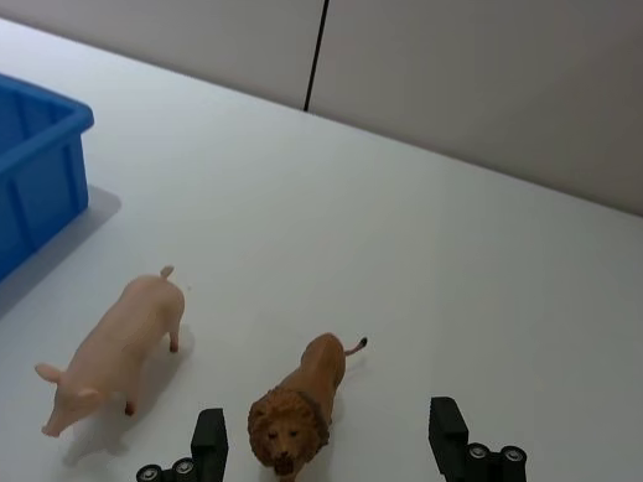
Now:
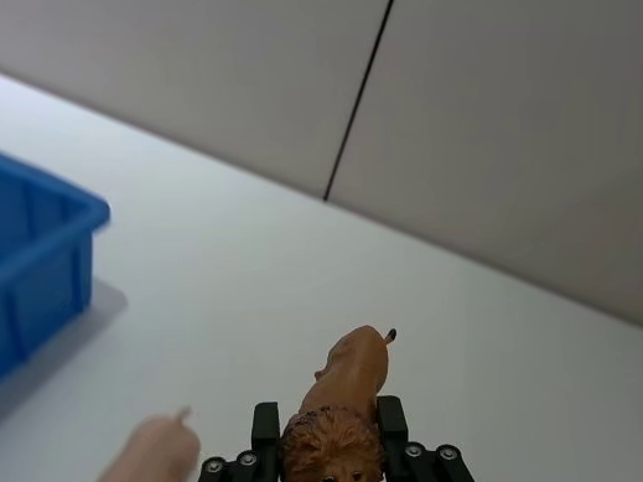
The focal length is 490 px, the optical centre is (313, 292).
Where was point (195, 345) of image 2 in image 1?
[184, 235]
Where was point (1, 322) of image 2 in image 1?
[9, 210]
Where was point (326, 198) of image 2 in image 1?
[306, 109]
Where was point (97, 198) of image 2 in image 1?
[81, 104]
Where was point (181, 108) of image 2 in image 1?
[160, 30]
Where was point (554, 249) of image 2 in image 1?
[528, 140]
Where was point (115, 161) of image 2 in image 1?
[102, 86]
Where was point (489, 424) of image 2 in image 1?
[456, 292]
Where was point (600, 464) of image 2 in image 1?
[557, 321]
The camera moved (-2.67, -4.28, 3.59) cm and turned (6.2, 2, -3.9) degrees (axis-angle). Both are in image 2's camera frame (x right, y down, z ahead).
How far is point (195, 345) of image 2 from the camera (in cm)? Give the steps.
Same point in image 1: (184, 235)
Lens distortion: small
Corrected for the turn = (184, 235) rotated by (-6.2, -2, 3.9) degrees = (169, 279)
Shift in y = 279 - 345 = -66 px
Pixels from centre = 279 - 292 = -13 px
Depth = (focal length * move down - pixels from centre * move ahead) / shift = (490 * (-4.28) - (-13) * 3.59) / (-66) = (-2097.2 - (-46.67)) / (-66) = -2050.53 / (-66) = 31.1 cm
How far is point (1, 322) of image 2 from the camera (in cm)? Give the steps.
Same point in image 1: (9, 210)
Lens distortion: small
Corrected for the turn = (9, 210) rotated by (-6.2, -2, 3.9) degrees = (-6, 241)
Shift in y = 241 - 322 = -81 px
Pixels from centre = 241 - 292 = -51 px
Depth = (focal length * move down - pixels from centre * move ahead) / shift = (490 * (-4.28) - (-51) * 3.59) / (-81) = (-2097.2 - (-183.09)) / (-81) = -1914.11 / (-81) = 23.6 cm
